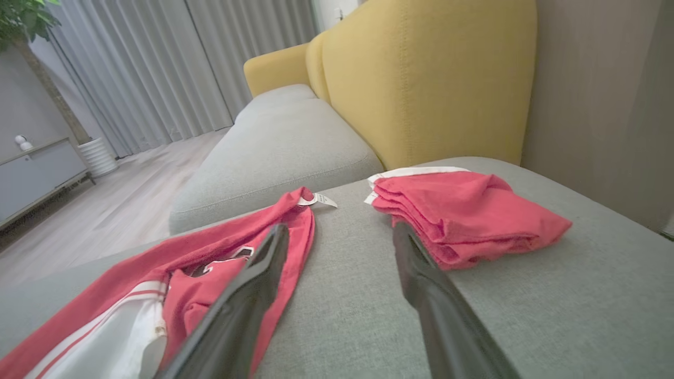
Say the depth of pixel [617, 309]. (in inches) about 7.2 inches
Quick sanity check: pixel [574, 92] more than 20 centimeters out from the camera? yes
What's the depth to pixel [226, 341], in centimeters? about 6.1 centimeters
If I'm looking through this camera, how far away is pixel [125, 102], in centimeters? about 319.7 centimeters
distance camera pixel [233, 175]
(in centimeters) about 66.9 centimeters
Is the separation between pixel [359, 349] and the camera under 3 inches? no
